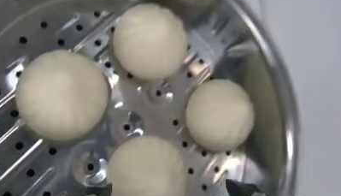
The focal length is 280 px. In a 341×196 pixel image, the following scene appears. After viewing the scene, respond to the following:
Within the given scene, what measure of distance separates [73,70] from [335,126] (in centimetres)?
40.9

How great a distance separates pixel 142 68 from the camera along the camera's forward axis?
0.266 m

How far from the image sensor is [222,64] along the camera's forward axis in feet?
1.079

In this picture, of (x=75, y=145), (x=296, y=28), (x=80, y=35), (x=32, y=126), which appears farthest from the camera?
(x=296, y=28)

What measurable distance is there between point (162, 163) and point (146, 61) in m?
0.095

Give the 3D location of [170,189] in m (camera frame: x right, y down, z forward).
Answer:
(0.000, 0.078, 0.237)

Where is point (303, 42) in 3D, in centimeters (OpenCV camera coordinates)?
(23.4, -9.7, 51.6)

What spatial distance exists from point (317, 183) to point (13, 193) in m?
0.451

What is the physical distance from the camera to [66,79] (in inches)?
8.40

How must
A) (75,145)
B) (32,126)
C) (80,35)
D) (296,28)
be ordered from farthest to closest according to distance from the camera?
(296,28)
(80,35)
(75,145)
(32,126)

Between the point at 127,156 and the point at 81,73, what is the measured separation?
0.077 metres

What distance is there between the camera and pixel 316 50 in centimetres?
49.2

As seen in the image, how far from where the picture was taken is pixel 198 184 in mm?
285

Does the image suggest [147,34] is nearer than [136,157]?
No

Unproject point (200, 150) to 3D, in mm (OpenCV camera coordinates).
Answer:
(31, 54, 293)

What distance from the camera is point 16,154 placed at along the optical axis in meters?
0.226

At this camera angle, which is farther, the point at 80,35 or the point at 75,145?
the point at 80,35

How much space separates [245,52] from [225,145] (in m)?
0.100

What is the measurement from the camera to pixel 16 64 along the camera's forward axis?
0.247 metres

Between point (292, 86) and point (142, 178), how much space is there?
166mm

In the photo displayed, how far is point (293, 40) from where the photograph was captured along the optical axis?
21.09 inches

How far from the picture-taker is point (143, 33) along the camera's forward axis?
26.1cm

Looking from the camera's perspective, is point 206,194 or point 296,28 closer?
point 206,194
